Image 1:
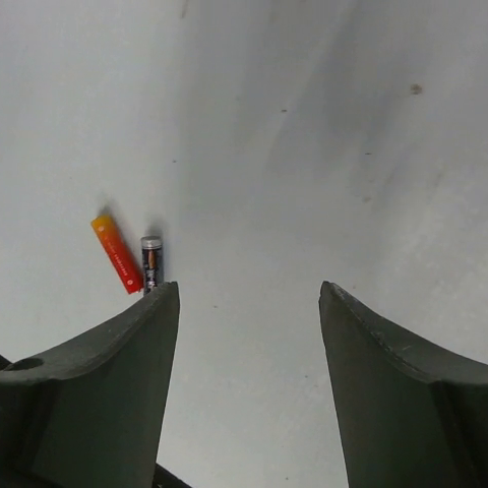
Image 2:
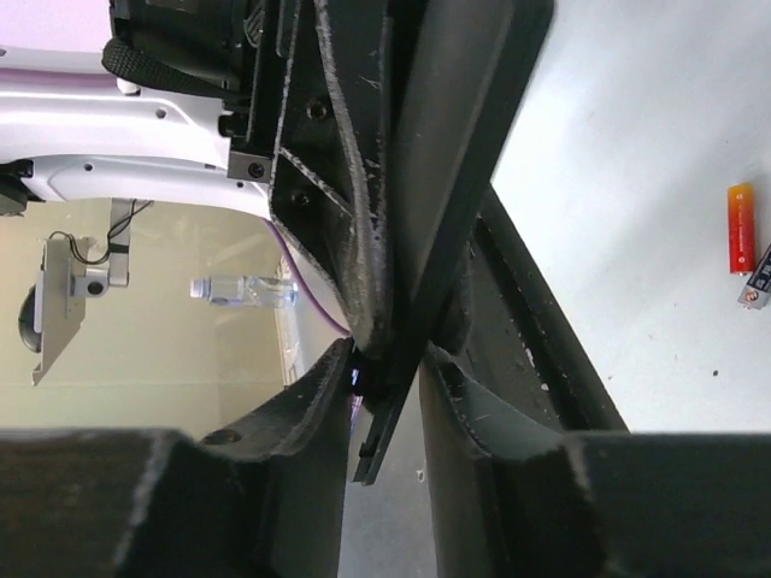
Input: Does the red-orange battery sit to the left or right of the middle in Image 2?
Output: right
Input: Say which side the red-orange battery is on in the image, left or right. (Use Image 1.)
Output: left
